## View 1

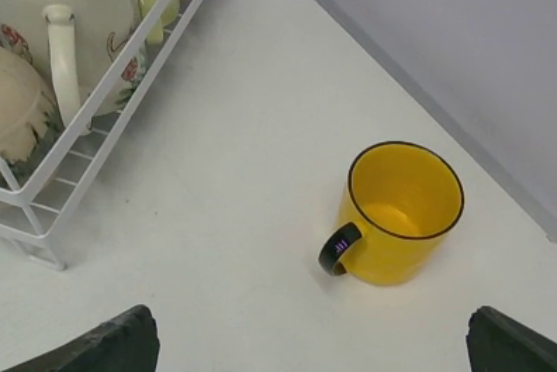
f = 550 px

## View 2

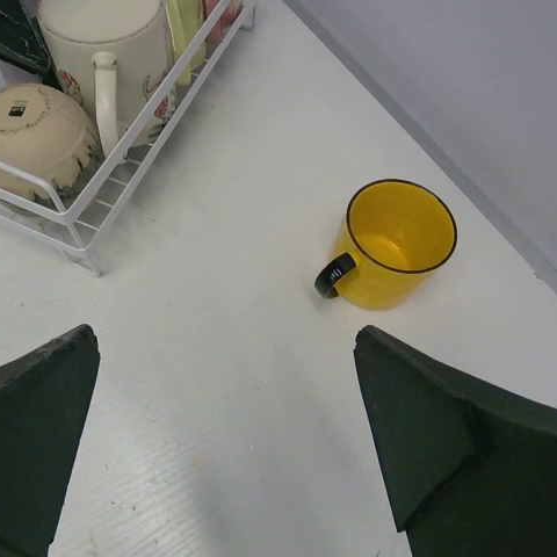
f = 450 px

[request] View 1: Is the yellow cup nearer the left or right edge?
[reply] right
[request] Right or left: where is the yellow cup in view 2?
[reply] right
